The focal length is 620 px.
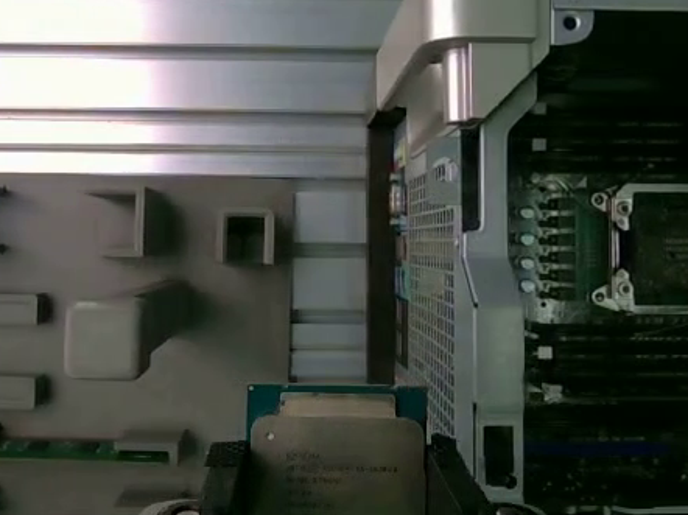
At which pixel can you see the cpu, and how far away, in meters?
(329, 486), 0.153 meters

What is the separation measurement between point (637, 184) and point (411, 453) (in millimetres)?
277

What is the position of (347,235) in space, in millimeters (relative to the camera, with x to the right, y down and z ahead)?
(2, -13, 375)

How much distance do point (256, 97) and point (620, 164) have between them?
0.712 ft

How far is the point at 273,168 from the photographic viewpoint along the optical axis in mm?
370

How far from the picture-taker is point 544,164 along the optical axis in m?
0.36

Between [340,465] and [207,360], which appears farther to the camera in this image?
[207,360]

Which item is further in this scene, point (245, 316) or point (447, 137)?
point (245, 316)

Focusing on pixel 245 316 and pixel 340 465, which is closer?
pixel 340 465

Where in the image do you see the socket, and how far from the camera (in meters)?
(673, 245), 0.369 meters

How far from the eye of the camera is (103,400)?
358mm

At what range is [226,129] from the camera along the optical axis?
0.37 m

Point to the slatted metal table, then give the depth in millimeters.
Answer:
(114,17), 359 millimeters

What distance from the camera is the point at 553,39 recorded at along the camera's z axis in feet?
0.69

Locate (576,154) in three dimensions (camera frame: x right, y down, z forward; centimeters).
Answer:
(13.3, -5.9, 36.2)

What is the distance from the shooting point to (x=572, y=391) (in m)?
0.36

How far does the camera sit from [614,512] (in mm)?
300

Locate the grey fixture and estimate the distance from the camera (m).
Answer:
(38, 257), 0.353 m

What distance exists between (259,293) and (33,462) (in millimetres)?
165

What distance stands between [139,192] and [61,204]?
69 mm

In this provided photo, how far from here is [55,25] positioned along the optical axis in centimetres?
35.6
